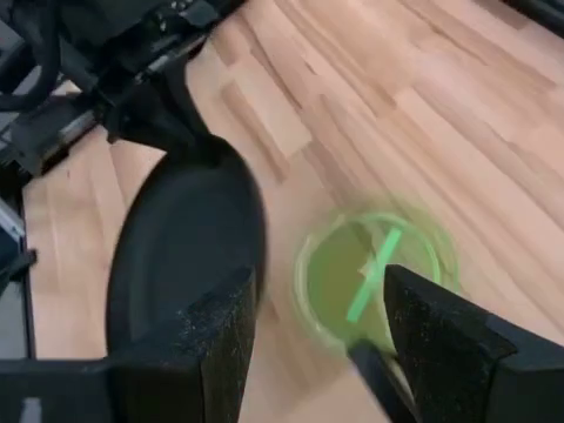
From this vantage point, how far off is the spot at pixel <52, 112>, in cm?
24.3 cm
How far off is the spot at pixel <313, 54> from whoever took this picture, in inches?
19.8 in
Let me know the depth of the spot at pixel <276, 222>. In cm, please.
42.8 cm
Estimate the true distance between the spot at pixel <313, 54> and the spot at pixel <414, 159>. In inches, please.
8.5 in
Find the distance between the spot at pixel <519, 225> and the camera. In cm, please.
32.0 cm
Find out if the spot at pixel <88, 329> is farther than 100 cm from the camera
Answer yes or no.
no
